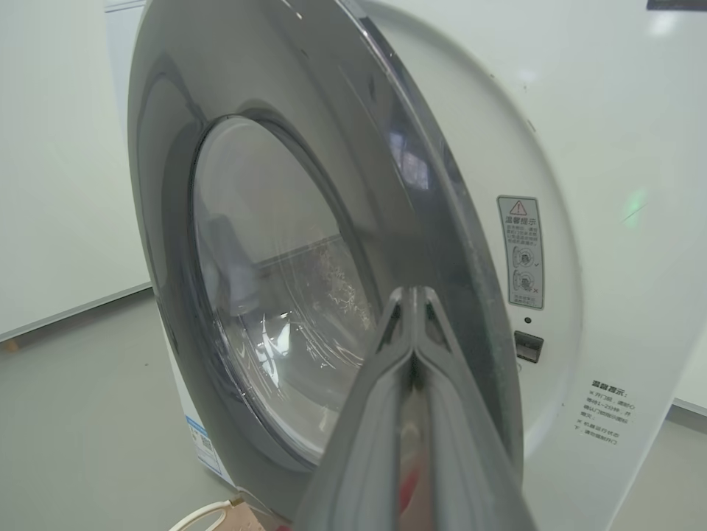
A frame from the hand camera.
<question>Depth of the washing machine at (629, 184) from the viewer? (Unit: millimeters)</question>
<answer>around 145 millimeters</answer>
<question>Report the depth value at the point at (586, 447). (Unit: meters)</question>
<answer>around 0.194 meters</answer>
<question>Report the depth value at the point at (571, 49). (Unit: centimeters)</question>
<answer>around 14.3 centimeters</answer>
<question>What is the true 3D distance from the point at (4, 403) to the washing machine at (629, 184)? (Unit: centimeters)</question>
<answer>around 106.0 centimeters</answer>
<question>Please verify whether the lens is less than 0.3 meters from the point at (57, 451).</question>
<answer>no</answer>
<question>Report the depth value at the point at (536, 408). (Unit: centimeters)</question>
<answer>around 21.7 centimeters</answer>
